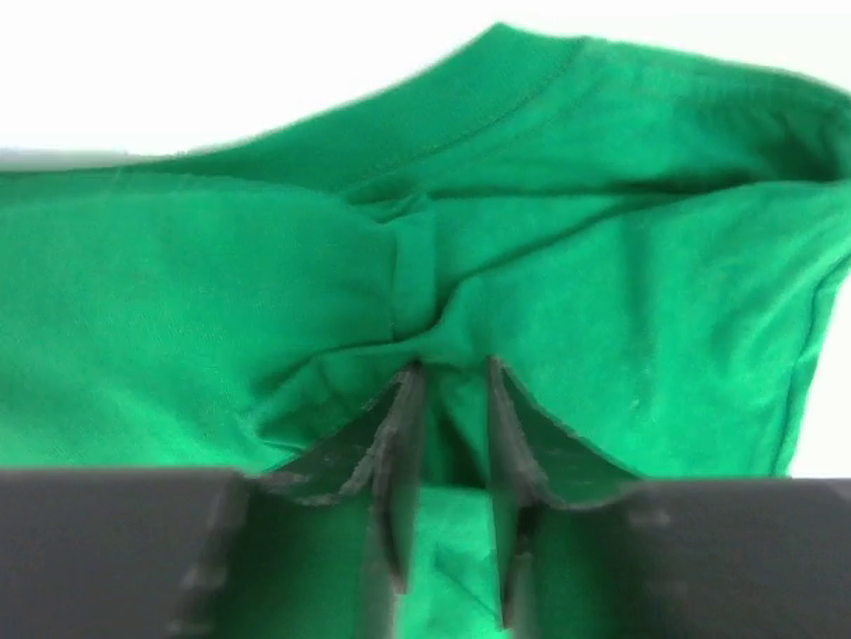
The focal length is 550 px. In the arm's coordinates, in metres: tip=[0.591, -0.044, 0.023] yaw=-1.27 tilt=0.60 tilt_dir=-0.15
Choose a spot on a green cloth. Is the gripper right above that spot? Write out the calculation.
Green cloth: at (638, 224)
Where the gripper would land: (451, 372)
Error right in the image: about 0.051 m
Error up in the image: about 0.039 m
Image right, in the arm's axes = (cos(yaw), sin(yaw)) = (cos(-1.27), sin(-1.27)) = (0.296, -0.955)
Image up, in the arm's axes = (-sin(yaw), cos(yaw)) = (0.955, 0.296)
Move = error right * image right + error up * image up = 0.051 * (0.296, -0.955) + 0.039 * (0.955, 0.296) = (0.052, -0.037) m
Goal = tip + move = (0.591, -0.044) + (0.052, -0.037) = (0.643, -0.081) m
Length of the move = sqrt(0.052^2 + (-0.037)^2) = 0.064 m
Lined up (within 0.02 m)? 0.064 >= 0.02, so no
